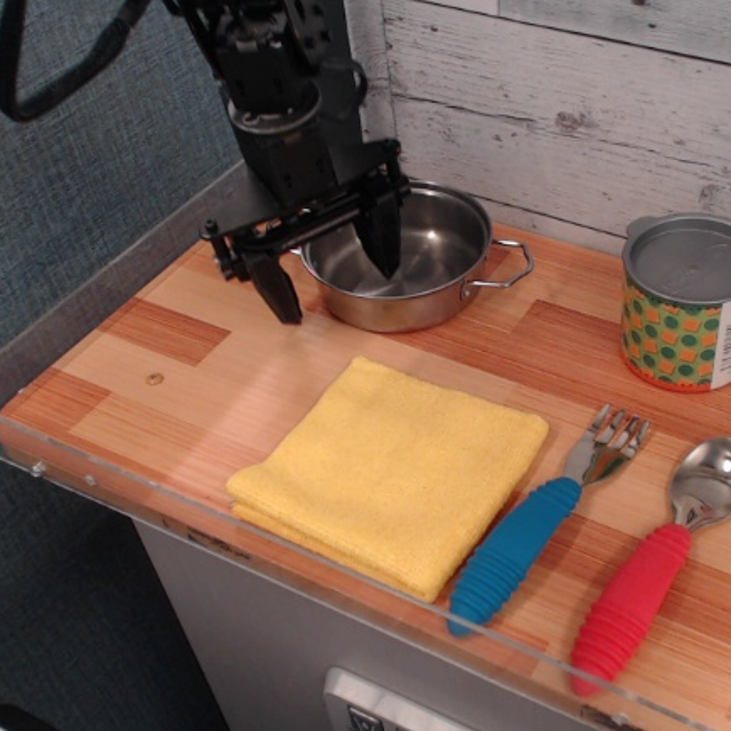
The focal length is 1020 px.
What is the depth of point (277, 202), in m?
0.468
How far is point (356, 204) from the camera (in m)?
0.493
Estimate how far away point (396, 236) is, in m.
0.507
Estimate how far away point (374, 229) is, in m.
0.500
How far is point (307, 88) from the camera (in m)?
0.442
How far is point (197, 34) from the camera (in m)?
0.408
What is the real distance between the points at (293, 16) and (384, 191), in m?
0.106
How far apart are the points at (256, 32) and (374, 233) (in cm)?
11.7
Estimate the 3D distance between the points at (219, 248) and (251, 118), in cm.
6.5
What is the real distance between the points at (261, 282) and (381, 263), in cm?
6.7
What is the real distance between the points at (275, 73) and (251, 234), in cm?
8.2
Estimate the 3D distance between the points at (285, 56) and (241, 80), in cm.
2.2
